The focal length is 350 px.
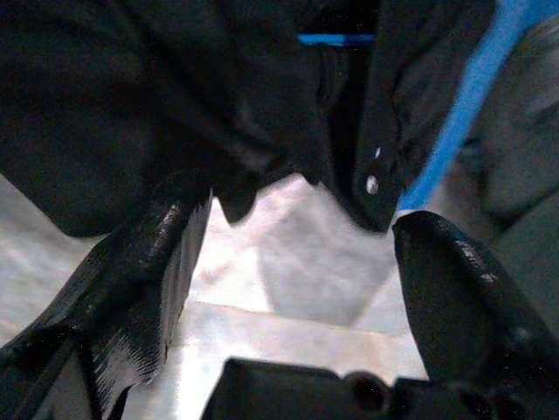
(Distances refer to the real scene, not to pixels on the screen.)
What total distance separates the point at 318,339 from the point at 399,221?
2.206 ft

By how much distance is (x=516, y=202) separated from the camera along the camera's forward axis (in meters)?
0.862

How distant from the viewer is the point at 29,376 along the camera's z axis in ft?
0.216

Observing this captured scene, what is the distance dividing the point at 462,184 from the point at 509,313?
105.4 centimetres

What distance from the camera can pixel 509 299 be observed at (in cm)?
6.2

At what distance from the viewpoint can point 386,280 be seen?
812mm

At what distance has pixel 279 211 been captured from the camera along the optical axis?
2.776 feet

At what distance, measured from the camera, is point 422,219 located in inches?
3.70

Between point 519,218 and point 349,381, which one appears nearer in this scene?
point 349,381

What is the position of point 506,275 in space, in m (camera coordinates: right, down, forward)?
(0.046, 0.014, 0.070)

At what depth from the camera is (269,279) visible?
76.1 centimetres

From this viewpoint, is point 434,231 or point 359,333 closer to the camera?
point 434,231

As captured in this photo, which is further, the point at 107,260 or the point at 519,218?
the point at 519,218

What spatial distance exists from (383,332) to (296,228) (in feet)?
0.969

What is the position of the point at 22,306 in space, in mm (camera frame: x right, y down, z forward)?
(-472, 190, 644)

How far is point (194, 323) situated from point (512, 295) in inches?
27.28

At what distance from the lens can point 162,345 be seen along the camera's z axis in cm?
7.3
